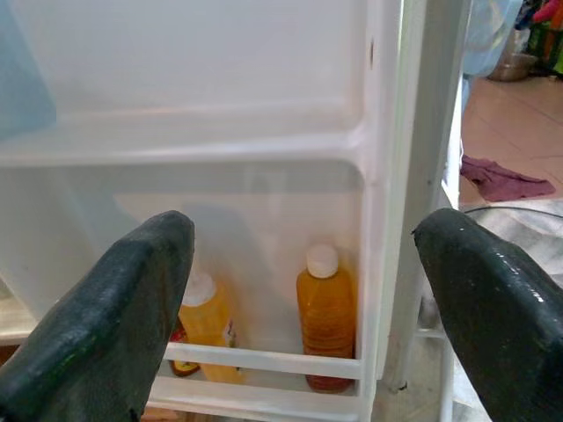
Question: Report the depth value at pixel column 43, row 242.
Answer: The depth is 36.8 cm.

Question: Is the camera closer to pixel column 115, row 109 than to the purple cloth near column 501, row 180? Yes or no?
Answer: Yes.

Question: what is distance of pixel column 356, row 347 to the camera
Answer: It's about 36.4 cm away.

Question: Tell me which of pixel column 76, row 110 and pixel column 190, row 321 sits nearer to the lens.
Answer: It's pixel column 76, row 110.

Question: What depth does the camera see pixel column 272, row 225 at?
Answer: About 34.1 cm from the camera.

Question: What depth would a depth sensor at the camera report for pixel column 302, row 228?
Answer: I'd say 33.6 cm.

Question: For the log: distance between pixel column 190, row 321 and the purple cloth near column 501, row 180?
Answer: 120.7 cm or so.

